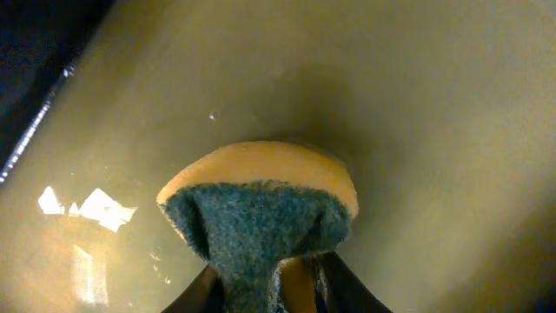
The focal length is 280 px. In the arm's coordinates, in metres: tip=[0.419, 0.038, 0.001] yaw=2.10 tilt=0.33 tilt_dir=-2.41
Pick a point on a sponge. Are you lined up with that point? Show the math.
Sponge: at (257, 204)
Going straight down, the gripper lands at: (276, 257)
Gap right in the picture ≈ -0.003 m
Gap up in the picture ≈ 0.026 m
Picture right, in the arm's axes = (cos(yaw), sin(yaw)) = (cos(2.10), sin(2.10)) = (-0.505, 0.863)
Picture up, in the arm's axes = (-sin(yaw), cos(yaw)) = (-0.863, -0.505)
Move = gap right × picture right + gap up × picture up = -0.003 × (-0.505, 0.863) + 0.026 × (-0.863, -0.505) = (-0.021, -0.016) m
New position = tip + move = (0.419, 0.038) + (-0.021, -0.016) = (0.398, 0.022) m
Distance to move = √((-0.021)² + (-0.016)²) = 0.026 m
Lined up (within 0.02 m)? 0.026 ≥ 0.02, so no
